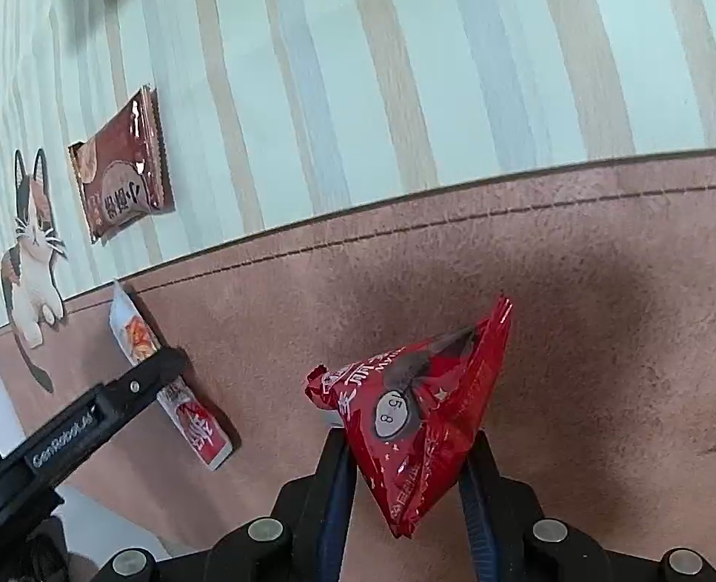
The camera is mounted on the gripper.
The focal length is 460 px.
camera range to the red triangular snack packet at 417,408 (cm) = 10
distance between the red triangular snack packet at 417,408 and pixel 402,279 (cm) = 6
est. distance pixel 626,282 to pixel 466,86 (cm) = 8
